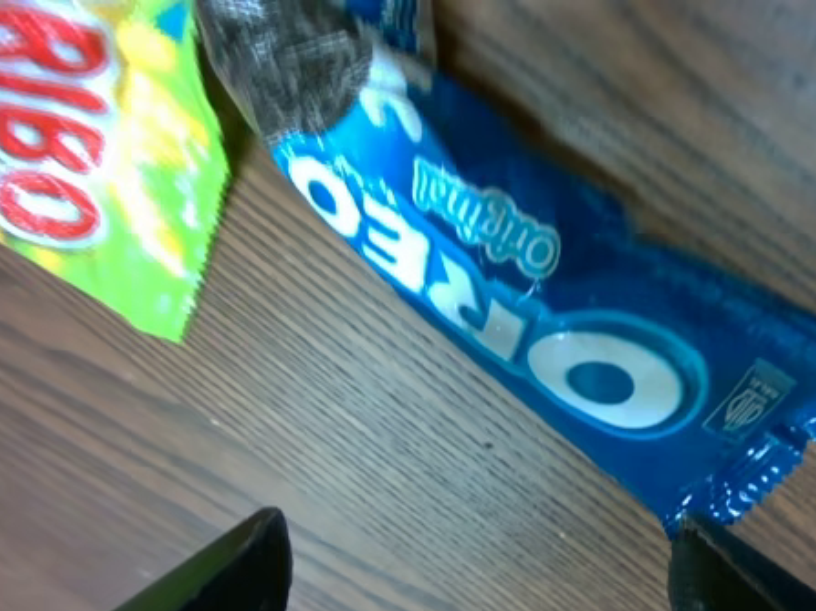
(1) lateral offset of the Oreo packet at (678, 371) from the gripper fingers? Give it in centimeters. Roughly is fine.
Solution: right by 4 cm
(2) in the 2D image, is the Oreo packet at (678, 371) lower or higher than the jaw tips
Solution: higher
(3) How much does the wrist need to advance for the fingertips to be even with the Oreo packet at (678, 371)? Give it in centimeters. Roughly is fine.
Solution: about 2 cm
